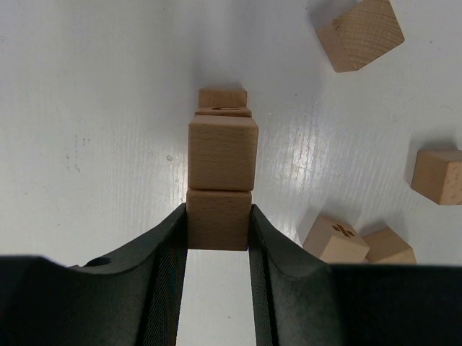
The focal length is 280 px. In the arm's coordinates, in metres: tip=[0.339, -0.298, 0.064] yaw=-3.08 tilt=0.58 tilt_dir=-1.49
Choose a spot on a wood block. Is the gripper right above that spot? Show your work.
Wood block: pixel (219, 223)
Spot straight below the gripper: (218, 208)
Error right in the picture ~ 0.001 m
Error up in the picture ~ 0.000 m
Picture right, in the arm's axes = (cos(yaw), sin(yaw)) = (cos(-3.08), sin(-3.08)) = (-0.998, -0.062)
Picture up, in the arm's axes = (-sin(yaw), cos(yaw)) = (0.062, -0.998)
Move = error right * picture right + error up * picture up = 0.001 * (-0.998, -0.062) + 0.000 * (0.062, -0.998) = (-0.001, 0.000) m
New position = tip + move = (0.339, -0.298) + (-0.001, 0.000) = (0.338, -0.298) m
Length of the move = sqrt((-0.001)**2 + 0.000**2) = 0.001 m
Lined up (within 0.02 m)? 0.001 < 0.02, so yes
